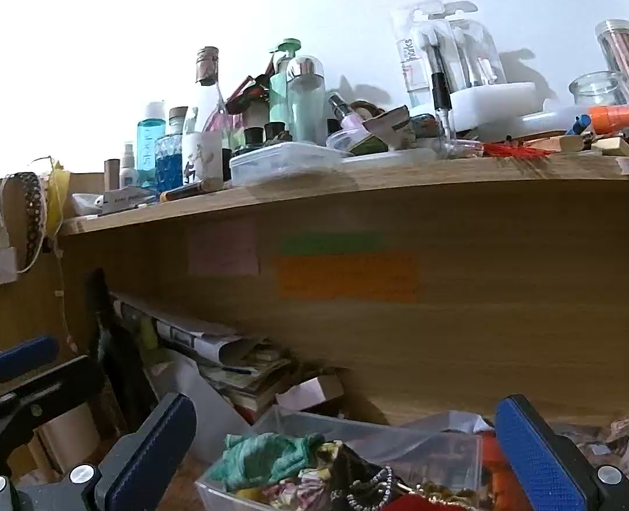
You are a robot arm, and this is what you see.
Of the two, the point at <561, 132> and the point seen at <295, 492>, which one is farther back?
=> the point seen at <295, 492>
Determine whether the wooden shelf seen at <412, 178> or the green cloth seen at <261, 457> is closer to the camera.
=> the wooden shelf
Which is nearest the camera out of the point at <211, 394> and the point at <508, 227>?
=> the point at <508, 227>
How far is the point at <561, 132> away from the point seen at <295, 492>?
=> 36.6 centimeters
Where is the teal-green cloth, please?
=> In the clear plastic bin
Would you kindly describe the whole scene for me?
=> A wooden shelf is crowded with bottles, jars, plastic containers and other small items against a pale wall. Below it are a pile of papers, a dark bottle and a clear bin holding fabric and beads. Parts of the gripper, with blue pads, show at the lower edges.
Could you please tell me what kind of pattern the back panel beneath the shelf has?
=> It has a wood-grain pattern with mostly horizontal streaks.
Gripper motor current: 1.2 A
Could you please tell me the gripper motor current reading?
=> The gripper motor current is 1.2 A.
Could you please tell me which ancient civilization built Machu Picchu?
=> Machu Picchu was built by the Inca civilization in the 15th century.
